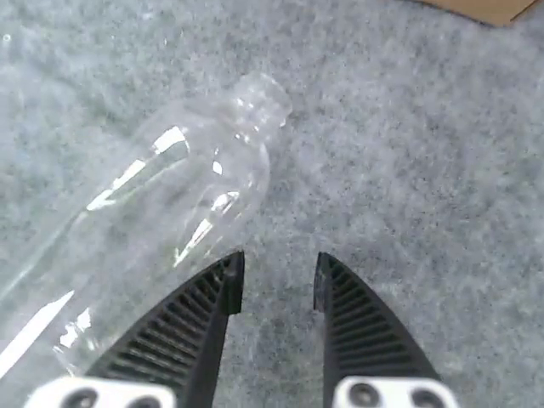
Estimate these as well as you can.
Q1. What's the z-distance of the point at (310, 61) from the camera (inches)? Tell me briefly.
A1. The range from the camera to the point at (310, 61) is 5.8 in.

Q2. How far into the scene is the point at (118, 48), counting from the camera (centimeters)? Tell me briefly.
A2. Looking through the camera, the point at (118, 48) is about 14.1 cm away.

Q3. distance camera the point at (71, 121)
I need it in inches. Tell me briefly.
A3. Along the camera's viewing axis, the point at (71, 121) is 5.4 in out.

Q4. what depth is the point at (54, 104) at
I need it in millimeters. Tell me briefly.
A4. Measured from the camera, the point at (54, 104) is 138 mm away.

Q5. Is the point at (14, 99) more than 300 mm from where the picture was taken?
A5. no

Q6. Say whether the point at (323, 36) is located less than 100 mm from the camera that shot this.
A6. no

